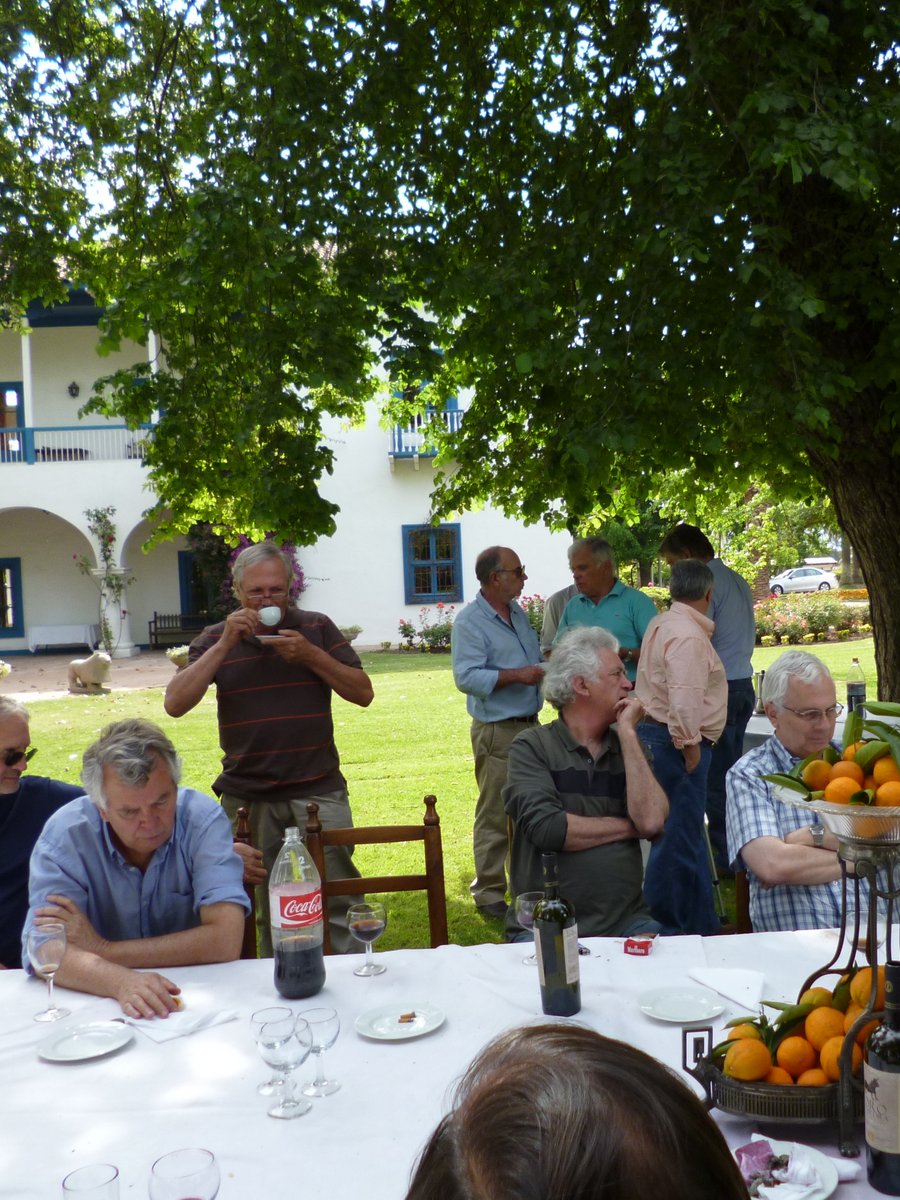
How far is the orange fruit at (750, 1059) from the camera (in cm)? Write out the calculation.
Edges: (724, 1059), (772, 1059)
Physical span ≈ 9.0 cm
Span in the image = 772 - 724 = 48 px
Focal length ≈ 1070 px
Depth = focal length · physical span / span in the image = 1070 · 9.0 / 48 = 200.6 cm
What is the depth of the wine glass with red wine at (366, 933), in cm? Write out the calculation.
Edges: (366, 902), (366, 977)
Physical span ≈ 19.6 cm
Span in the image = 977 - 902 = 75 px
Depth = focal length · physical span / span in the image = 1070 · 19.6 / 75 = 279.6 cm
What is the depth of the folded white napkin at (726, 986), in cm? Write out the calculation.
Edges: (689, 971), (762, 1009)
Physical span ≈ 20.7 cm
Span in the image = √((762 - 689)² + (1009 - 971)²) = 82 px
Depth = focal length · physical span / span in the image = 1070 · 20.7 / 82 = 270.1 cm
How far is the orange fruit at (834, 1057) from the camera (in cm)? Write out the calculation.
Edges: (836, 1036), (836, 1081)
Physical span ≈ 8.4 cm
Span in the image = 1081 - 1036 = 45 px
Depth = focal length · physical span / span in the image = 1070 · 8.4 / 45 = 199.7 cm
